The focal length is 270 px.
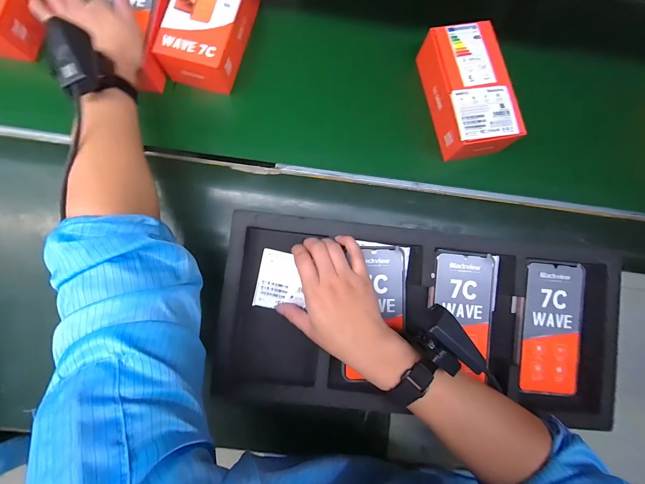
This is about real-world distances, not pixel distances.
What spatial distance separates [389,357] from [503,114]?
0.362 meters

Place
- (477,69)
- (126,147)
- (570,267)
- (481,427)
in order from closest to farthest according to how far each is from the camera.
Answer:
(481,427) → (126,147) → (570,267) → (477,69)

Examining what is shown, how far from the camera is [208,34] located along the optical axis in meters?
0.372

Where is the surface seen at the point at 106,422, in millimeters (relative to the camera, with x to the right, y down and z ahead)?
(-134, 112, 169)

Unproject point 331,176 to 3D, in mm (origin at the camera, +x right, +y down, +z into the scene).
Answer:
(14, -99, 411)

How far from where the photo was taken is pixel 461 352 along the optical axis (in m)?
0.260

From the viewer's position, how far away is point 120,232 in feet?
0.779

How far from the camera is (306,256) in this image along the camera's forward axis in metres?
0.305

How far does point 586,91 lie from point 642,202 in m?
0.415

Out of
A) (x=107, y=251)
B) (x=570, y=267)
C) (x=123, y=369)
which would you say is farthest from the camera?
(x=570, y=267)

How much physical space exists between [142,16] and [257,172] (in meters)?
0.256

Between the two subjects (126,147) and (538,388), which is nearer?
(126,147)

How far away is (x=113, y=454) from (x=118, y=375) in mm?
48

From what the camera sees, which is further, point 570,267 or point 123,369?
point 570,267

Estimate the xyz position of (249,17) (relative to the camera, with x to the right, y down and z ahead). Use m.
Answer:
(-0.113, -0.348, 0.421)

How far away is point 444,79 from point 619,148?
0.461 m

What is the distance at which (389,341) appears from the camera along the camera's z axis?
0.900 ft

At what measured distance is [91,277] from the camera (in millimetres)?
220

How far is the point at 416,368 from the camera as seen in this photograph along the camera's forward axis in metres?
0.265

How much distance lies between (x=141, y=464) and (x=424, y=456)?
0.364m

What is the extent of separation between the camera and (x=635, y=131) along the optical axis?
0.514 metres

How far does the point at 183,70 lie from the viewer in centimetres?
39.4

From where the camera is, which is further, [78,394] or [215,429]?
[215,429]
